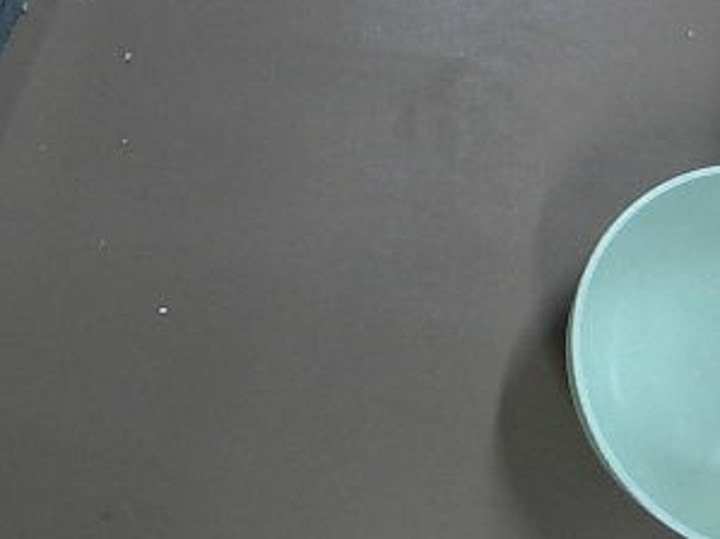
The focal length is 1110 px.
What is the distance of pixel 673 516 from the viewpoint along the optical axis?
0.374m

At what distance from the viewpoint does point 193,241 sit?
0.422 m

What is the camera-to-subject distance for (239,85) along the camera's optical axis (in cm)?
43.6

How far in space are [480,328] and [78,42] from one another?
0.192 metres

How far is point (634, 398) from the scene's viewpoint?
41.7 cm

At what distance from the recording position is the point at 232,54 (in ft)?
1.435

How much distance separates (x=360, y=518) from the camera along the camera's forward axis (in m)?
0.411

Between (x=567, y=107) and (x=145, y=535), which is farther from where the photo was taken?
(x=567, y=107)

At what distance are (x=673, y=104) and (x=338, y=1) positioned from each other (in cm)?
14.3

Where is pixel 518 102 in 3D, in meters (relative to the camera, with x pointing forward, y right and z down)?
(0.447, 0.064, -0.068)

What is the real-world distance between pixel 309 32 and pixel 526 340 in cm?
14.9

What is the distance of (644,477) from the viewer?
0.395 meters

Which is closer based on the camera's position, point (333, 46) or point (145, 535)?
point (145, 535)

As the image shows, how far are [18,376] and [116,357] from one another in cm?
3.6

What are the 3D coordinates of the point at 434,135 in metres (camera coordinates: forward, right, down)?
(0.440, 0.030, -0.053)

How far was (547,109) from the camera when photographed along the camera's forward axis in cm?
44.8

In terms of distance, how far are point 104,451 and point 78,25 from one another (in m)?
0.165

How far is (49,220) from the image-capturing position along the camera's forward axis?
41.8cm

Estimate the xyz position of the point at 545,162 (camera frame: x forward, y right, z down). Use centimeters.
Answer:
(44.4, 7.4, -4.3)

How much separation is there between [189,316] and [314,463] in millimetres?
71
